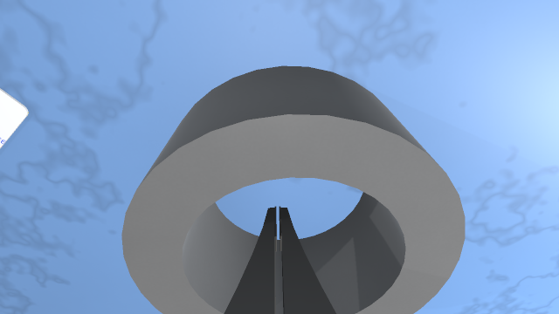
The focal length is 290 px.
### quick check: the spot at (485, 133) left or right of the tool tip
Right.

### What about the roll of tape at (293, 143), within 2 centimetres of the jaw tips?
No.

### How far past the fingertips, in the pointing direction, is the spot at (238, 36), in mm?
24 millimetres.

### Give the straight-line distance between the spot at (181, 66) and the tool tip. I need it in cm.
7 centimetres.

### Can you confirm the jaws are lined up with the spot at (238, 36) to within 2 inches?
No.

